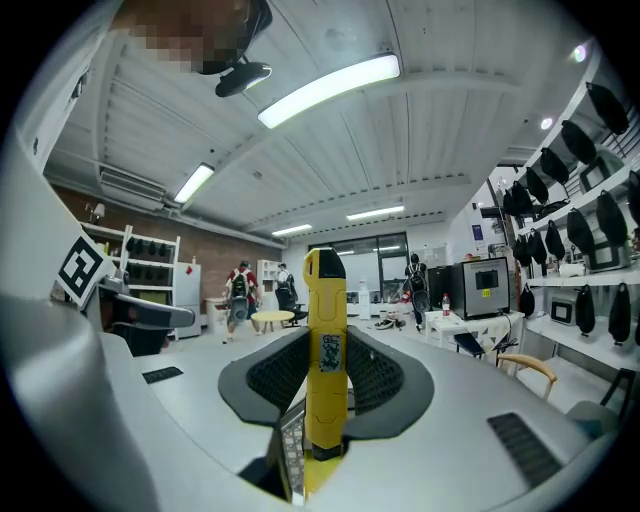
### From the camera, how far is the spot at (359,245)?
4.86 m.

### How far from the camera would you say the spot at (432,142) is?
1.51 m.

### closer to camera: the spot at (242,231) or the spot at (239,142)?
The spot at (239,142).

